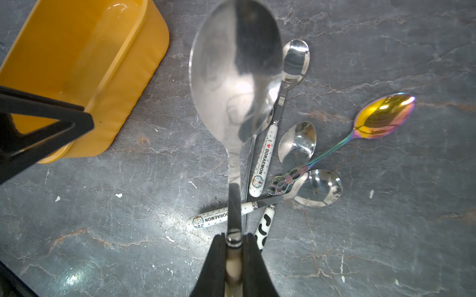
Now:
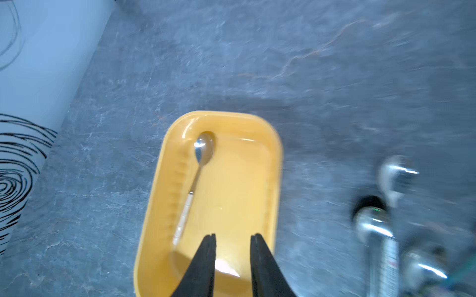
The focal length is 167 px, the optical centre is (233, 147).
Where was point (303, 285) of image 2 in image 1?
[191, 173]
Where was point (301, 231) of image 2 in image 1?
[198, 124]
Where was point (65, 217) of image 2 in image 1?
out of view
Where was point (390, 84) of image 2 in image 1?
out of view
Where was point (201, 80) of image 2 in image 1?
out of view
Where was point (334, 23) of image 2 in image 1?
out of view
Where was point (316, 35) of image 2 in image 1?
out of view
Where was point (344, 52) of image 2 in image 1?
out of view
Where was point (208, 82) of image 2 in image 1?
out of view
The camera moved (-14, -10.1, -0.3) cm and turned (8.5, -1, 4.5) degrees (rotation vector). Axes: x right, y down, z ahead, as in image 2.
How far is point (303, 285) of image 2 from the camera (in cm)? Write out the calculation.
Match in image 1: (191, 173)
Lens distortion: small, but non-square pixels can throw off triangulation
Depth ≈ 22.0 cm
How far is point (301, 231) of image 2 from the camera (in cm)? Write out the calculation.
Match in image 1: (198, 124)
Lens distortion: small, but non-square pixels can throw off triangulation
Depth ≈ 23.4 cm
